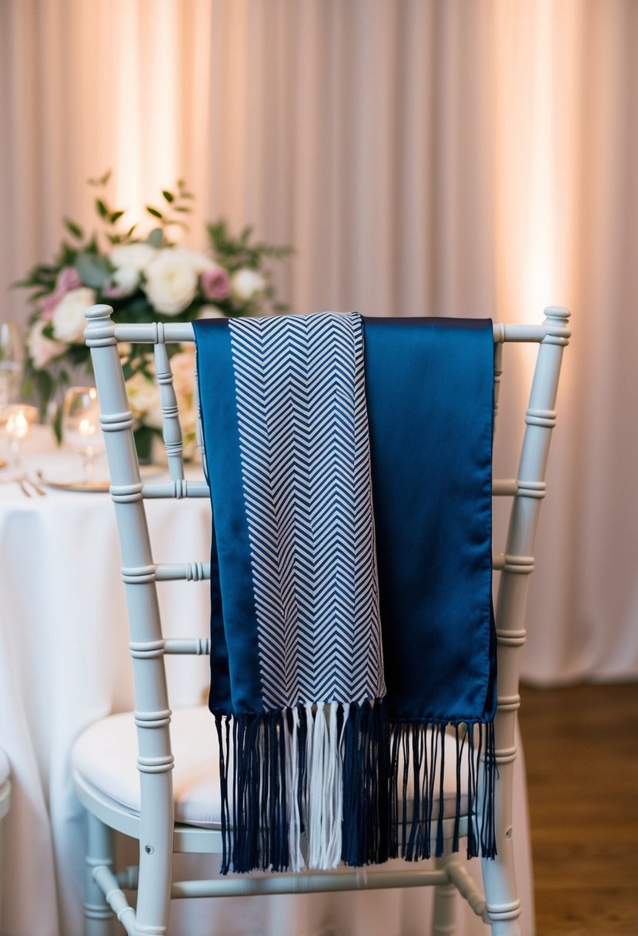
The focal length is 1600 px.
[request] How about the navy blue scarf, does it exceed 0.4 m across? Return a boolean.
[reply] False
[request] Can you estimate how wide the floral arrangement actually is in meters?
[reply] 0.39
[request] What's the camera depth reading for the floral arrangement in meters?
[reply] 2.18
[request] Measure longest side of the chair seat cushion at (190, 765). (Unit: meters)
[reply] 0.42
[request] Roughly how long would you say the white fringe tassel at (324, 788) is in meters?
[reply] 0.16
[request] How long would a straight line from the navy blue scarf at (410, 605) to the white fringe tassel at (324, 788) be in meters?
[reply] 0.20
